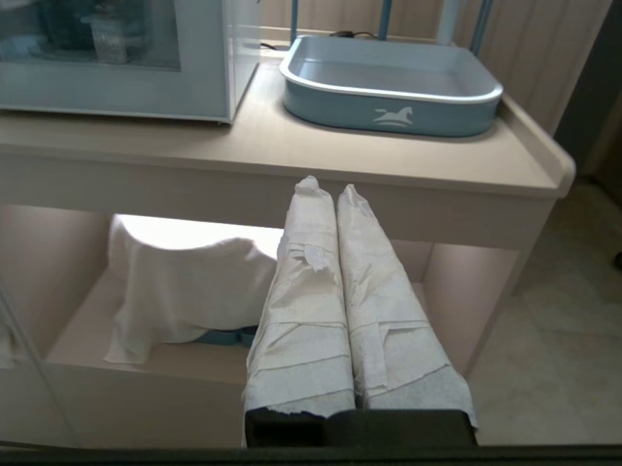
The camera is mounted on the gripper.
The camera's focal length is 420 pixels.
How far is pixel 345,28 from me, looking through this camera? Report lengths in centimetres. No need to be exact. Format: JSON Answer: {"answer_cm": 109}
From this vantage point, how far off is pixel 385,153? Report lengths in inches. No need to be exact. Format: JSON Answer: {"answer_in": 23}
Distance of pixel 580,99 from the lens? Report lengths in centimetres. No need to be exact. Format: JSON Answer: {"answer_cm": 231}
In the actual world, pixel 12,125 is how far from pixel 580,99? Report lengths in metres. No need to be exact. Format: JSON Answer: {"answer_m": 2.61}
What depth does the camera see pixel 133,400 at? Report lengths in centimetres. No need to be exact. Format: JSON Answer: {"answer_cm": 90}
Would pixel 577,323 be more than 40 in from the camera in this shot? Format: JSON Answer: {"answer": true}
